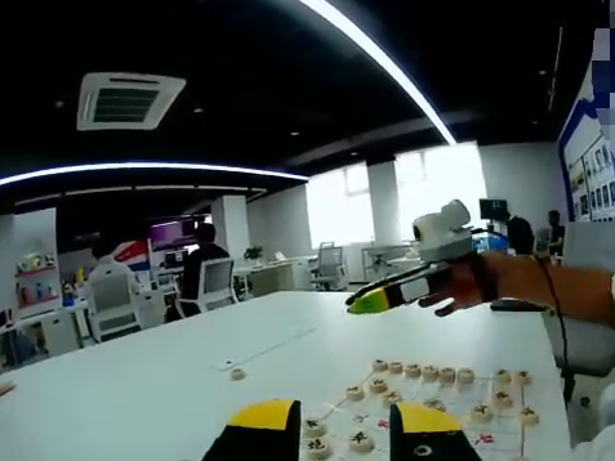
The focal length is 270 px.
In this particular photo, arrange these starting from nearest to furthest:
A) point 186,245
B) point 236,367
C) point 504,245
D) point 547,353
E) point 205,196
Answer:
point 547,353 < point 236,367 < point 504,245 < point 186,245 < point 205,196

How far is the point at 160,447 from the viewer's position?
0.225 m

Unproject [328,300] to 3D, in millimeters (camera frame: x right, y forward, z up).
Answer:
(79, 1024, -270)

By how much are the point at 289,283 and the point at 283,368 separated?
13.110ft

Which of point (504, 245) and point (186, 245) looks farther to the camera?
point (186, 245)

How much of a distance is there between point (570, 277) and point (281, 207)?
21.612 feet

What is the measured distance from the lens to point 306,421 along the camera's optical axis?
0.267 m

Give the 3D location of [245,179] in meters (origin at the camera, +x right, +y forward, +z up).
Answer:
(-1.439, 6.181, 1.209)

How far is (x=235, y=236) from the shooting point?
22.234 feet

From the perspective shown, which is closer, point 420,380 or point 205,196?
point 420,380

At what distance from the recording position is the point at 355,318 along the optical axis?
0.731m

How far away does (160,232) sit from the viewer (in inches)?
116.73

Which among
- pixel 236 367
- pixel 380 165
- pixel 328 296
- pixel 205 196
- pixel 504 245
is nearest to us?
pixel 236 367

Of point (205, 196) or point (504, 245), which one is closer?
point (504, 245)

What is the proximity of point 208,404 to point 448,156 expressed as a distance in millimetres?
5017

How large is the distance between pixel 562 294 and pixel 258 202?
7.231 meters

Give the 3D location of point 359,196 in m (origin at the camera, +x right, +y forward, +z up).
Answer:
(1.029, 5.453, 0.707)

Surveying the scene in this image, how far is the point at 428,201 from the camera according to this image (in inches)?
176.99

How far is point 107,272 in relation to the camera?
2001 millimetres

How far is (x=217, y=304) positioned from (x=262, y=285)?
87.01 inches

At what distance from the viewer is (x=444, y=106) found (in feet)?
10.759

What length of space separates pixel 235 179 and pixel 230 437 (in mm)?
6310

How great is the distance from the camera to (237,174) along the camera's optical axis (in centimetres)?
583.4
